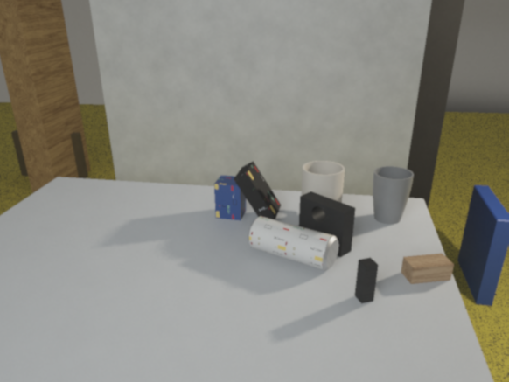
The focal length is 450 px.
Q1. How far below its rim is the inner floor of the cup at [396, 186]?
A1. 8 centimetres

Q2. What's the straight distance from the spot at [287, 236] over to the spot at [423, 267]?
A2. 19 centimetres

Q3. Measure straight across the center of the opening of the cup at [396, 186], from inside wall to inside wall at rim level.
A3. 6 centimetres

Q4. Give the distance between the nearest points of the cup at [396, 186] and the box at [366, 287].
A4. 21 centimetres

